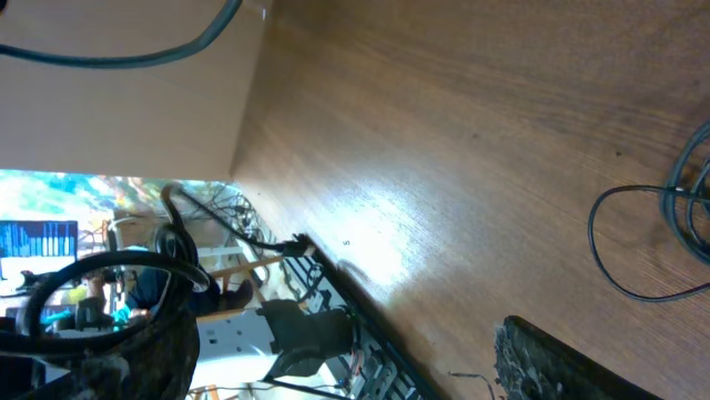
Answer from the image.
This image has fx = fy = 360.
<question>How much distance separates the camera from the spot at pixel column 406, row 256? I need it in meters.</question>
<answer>0.468 meters</answer>
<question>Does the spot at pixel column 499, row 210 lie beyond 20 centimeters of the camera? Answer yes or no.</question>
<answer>Yes</answer>
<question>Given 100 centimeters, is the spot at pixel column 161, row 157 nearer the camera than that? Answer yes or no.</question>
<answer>Yes</answer>
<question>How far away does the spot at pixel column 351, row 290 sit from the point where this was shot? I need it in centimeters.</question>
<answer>54.8 centimeters</answer>
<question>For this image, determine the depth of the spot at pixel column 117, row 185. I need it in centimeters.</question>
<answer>227.3 centimeters</answer>
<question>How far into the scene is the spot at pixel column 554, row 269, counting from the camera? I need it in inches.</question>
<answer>13.1 inches</answer>
